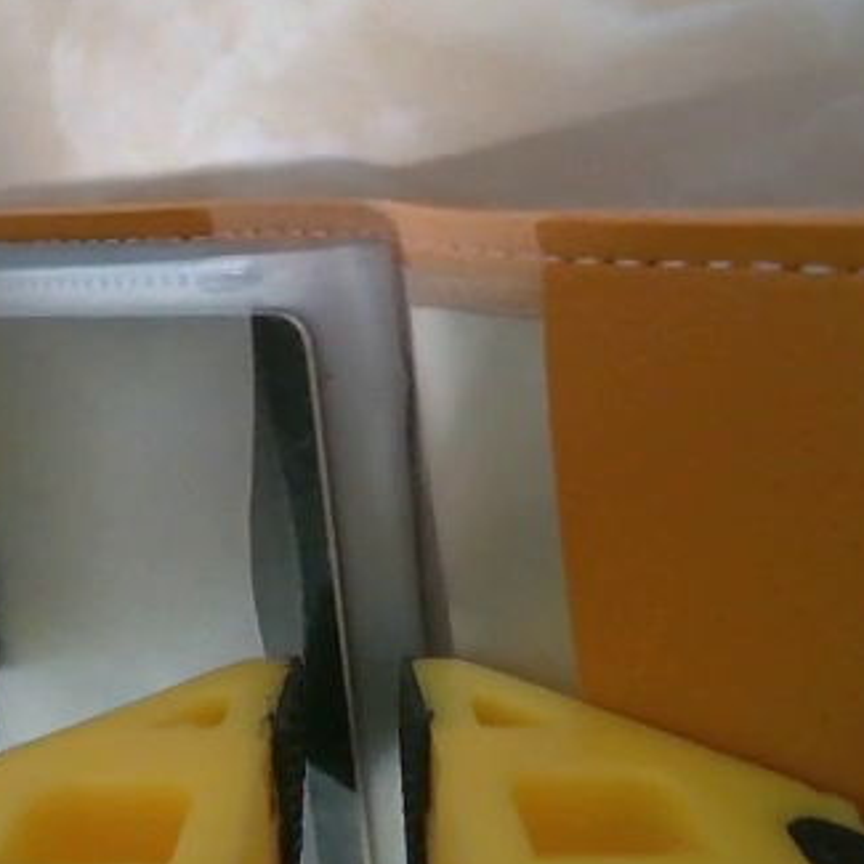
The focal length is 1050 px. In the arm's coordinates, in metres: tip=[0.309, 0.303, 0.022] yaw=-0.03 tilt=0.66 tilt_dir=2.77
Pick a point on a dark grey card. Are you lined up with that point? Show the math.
Dark grey card: pixel (291, 517)
Where the gripper would land if lowered straight down: (361, 704)
Error right in the picture ≈ -0.008 m
Error up in the picture ≈ 0.016 m
Picture right, in the arm's axes = (cos(yaw), sin(yaw)) = (cos(-0.03), sin(-0.03)) = (1.000, -0.030)
Picture up, in the arm's axes = (-sin(yaw), cos(yaw)) = (0.030, 1.000)
Move = error right · picture right + error up · picture up = -0.008 · (1.000, -0.030) + 0.016 · (0.030, 1.000) = (-0.008, 0.016) m
New position = tip + move = (0.309, 0.303) + (-0.008, 0.016) = (0.301, 0.319) m
Distance to move = √((-0.008)² + 0.016²) = 0.018 m
Lined up (within 0.02 m)? 0.018 < 0.02, so yes
